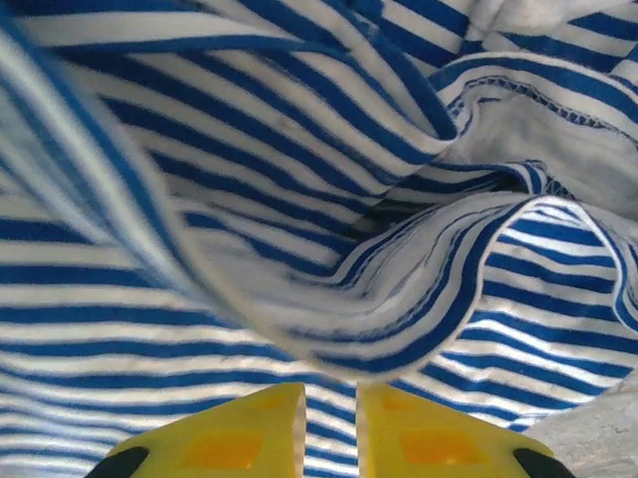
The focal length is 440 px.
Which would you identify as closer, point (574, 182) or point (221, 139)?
point (221, 139)

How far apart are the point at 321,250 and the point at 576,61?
96 millimetres

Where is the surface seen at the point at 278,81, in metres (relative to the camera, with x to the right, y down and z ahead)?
(-0.009, -0.035, 0.098)

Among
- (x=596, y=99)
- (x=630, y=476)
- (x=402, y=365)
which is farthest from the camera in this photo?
(x=630, y=476)

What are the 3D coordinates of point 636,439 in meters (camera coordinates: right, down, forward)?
(0.211, 0.133, 0.283)

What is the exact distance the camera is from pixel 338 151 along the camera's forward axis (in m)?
0.112

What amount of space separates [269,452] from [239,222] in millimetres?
61

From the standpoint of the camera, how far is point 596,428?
25.8 centimetres

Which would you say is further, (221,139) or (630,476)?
(630,476)

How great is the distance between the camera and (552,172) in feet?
0.435

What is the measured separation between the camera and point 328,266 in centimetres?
11.9

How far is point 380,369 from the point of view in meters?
0.096

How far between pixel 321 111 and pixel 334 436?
0.369ft

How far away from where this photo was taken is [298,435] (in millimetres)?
77

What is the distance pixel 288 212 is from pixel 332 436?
0.280ft

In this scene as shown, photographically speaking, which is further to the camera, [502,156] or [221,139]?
[502,156]

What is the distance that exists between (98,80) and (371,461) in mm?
88

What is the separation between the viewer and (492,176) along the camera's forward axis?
0.124 meters

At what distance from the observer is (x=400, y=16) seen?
110 millimetres

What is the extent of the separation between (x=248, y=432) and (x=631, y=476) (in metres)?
0.370

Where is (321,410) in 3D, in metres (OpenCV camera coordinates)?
(0.001, 0.058, 0.147)

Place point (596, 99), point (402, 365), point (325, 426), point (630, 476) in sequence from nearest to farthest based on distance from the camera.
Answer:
point (402, 365), point (596, 99), point (325, 426), point (630, 476)

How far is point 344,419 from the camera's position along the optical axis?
151 millimetres
